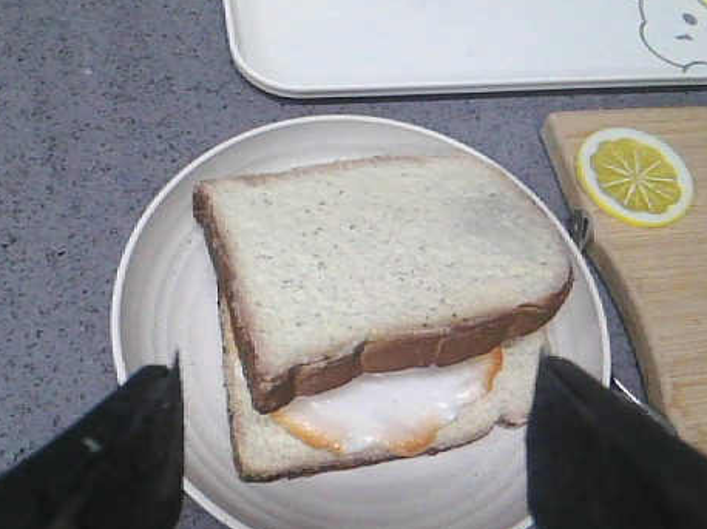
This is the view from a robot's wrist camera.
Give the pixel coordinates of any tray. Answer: (x=477, y=6)
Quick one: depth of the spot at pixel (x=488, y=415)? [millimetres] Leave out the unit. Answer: 301
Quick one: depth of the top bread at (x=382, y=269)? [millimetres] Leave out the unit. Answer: 294
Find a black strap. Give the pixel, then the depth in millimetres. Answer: black strap not visible
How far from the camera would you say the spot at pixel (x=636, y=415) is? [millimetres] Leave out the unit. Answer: 93
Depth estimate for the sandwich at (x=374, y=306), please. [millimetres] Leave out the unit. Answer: 279
